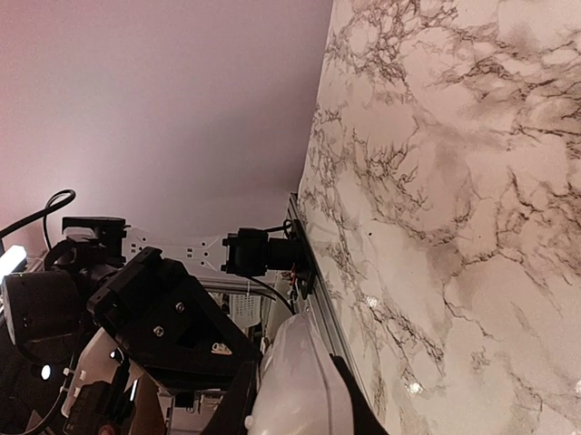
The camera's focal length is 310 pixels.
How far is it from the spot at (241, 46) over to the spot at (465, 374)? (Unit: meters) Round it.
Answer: 0.69 meters.
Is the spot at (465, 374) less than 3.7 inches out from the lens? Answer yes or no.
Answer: No.
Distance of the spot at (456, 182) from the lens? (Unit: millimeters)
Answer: 196 millimeters.
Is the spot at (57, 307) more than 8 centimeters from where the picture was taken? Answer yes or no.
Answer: Yes.
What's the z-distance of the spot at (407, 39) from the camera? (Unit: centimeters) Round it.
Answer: 26 centimeters.
